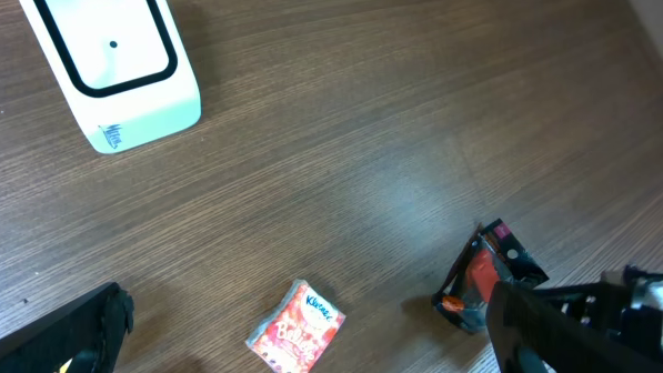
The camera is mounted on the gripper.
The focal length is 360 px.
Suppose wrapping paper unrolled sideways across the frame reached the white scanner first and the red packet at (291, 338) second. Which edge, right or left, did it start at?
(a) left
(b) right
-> (a) left
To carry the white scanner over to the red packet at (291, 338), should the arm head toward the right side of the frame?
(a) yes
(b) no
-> (a) yes
